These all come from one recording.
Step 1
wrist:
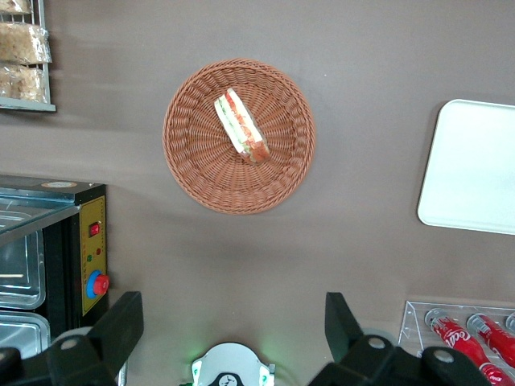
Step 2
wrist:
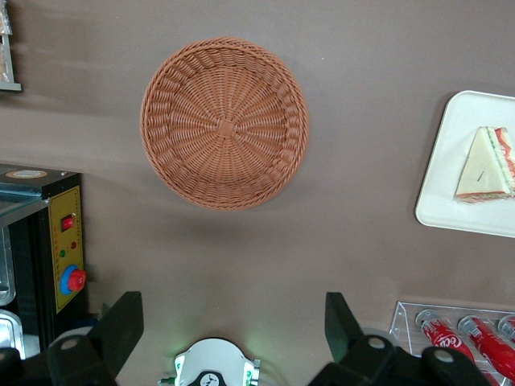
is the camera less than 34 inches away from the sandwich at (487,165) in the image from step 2 yes
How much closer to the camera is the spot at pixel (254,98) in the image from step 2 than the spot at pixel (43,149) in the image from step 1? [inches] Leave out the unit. 3.8
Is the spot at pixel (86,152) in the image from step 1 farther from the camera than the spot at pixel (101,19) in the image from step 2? yes
